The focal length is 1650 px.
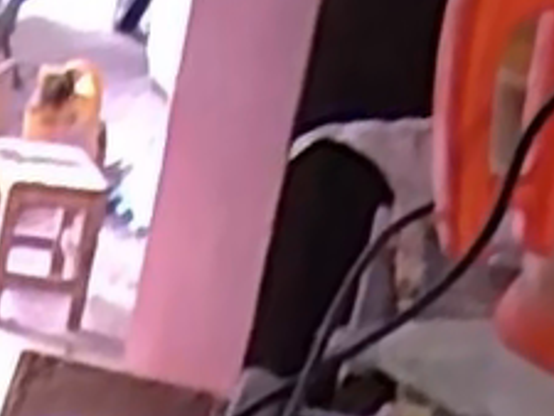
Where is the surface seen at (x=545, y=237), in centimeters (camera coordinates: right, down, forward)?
(14.3, 1.5, 88.5)

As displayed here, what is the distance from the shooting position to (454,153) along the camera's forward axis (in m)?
0.868

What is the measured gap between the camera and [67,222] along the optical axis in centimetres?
291.0

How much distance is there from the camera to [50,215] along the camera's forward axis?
2936 millimetres

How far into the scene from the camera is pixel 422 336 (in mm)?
868

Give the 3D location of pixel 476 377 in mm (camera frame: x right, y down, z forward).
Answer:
(102, 87, 858)

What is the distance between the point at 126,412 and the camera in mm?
1607

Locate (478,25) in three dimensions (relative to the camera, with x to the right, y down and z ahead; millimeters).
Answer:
(103, -93, 838)

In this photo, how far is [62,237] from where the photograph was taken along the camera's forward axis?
2.932 m

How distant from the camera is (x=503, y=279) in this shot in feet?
3.205

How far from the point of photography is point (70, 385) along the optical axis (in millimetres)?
1598

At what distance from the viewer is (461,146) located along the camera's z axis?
0.863 metres
